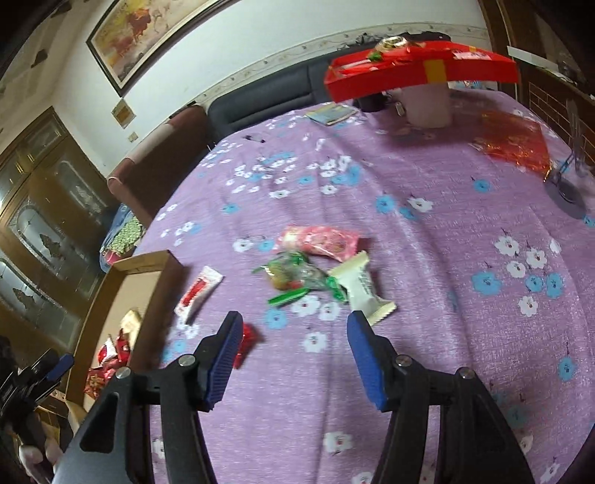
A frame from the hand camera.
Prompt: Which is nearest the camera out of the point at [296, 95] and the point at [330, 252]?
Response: That's the point at [330, 252].

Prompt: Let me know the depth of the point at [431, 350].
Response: Somewhere near 129 mm.

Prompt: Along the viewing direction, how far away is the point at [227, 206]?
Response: 354 mm, roughly.

